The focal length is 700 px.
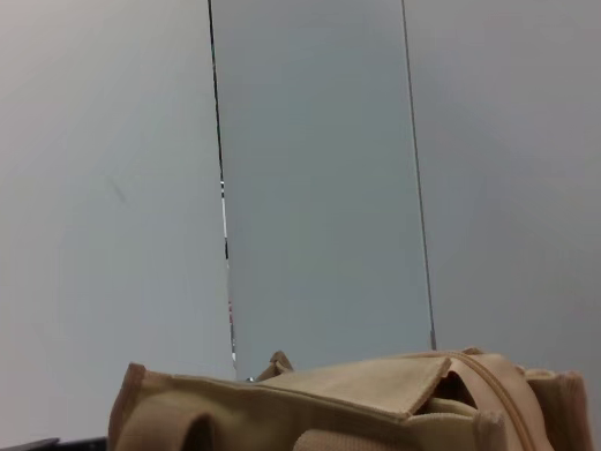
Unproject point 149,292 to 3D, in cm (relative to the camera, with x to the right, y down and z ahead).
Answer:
(-21.2, 9.4, 98.0)

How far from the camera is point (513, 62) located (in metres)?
0.672

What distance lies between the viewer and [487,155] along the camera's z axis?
2.295 feet

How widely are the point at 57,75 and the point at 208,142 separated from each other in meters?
0.235

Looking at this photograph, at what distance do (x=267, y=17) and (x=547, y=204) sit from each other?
498mm

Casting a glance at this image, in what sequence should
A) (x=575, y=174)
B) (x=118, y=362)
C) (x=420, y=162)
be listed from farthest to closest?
(x=118, y=362)
(x=420, y=162)
(x=575, y=174)

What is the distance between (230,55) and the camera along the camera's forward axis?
1.043 m

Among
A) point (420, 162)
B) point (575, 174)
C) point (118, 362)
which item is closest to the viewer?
point (575, 174)

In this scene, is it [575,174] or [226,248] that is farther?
[226,248]

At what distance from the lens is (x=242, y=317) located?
3.420 feet

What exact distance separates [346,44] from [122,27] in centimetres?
34.3

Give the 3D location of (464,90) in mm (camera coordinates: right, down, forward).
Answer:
(167, -138, 719)

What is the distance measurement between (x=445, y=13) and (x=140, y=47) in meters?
0.470

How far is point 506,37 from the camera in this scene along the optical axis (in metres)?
0.676

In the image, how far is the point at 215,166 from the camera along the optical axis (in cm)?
106.4

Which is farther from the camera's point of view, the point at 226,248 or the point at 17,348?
the point at 226,248

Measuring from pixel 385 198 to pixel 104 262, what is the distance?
1.300 feet

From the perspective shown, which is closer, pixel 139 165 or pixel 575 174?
pixel 575 174

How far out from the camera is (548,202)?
0.649m

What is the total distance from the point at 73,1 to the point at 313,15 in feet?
1.080

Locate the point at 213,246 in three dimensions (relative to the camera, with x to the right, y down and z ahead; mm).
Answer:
(-131, 31, 1051)

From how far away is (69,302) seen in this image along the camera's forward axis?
35.84 inches

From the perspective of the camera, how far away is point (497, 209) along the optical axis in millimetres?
693
